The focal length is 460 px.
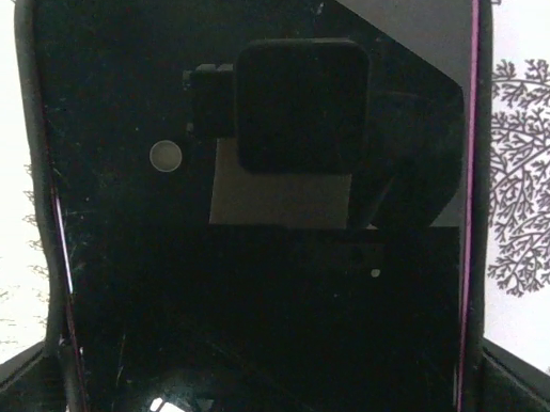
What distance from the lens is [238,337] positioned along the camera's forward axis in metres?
0.089

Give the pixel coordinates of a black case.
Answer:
[40,159]

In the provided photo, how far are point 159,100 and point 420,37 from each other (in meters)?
0.047

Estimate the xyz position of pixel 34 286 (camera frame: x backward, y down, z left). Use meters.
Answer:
(-0.091, 0.017, 0.049)

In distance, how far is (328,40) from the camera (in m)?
0.080

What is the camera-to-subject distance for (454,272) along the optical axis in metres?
0.089

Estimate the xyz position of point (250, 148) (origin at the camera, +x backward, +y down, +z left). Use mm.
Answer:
(-82, -10, 4)

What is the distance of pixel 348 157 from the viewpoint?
0.274ft

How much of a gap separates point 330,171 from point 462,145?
0.025 meters

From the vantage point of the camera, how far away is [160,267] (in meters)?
0.086

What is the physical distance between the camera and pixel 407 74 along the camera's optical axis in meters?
0.082

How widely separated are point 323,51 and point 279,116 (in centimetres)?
1.3

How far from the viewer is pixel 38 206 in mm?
88

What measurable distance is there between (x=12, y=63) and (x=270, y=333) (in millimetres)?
70

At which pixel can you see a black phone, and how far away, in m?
(261, 256), 0.086 m

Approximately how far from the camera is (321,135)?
0.270 feet
